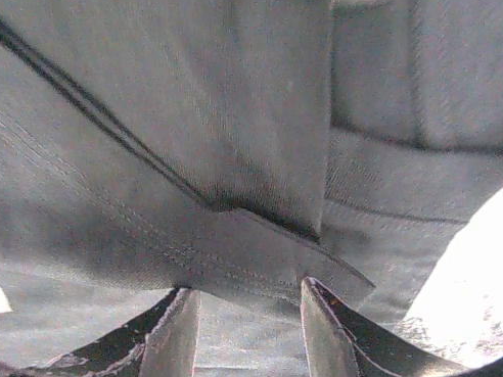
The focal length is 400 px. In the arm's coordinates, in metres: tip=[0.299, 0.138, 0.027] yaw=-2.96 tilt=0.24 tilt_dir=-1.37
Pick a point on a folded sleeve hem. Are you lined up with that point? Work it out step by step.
Folded sleeve hem: pixel (260, 246)
Spot straight below the gripper: (249, 275)
Gap right in the picture ≈ 0.004 m
Gap up in the picture ≈ 0.010 m
Picture right, in the arm's axes = (cos(yaw), sin(yaw)) = (cos(-2.96), sin(-2.96)) = (-0.984, -0.181)
Picture up, in the arm's axes = (-sin(yaw), cos(yaw)) = (0.181, -0.984)
Move = gap right · picture right + gap up · picture up = 0.004 · (-0.984, -0.181) + 0.010 · (0.181, -0.984) = (-0.002, -0.011) m
Target = tip + move = (0.299, 0.138) + (-0.002, -0.011) = (0.297, 0.127) m
Distance to move = √((-0.002)² + (-0.011)²) = 0.011 m
Lined up (within 0.02 m)? 0.011 < 0.02, so yes
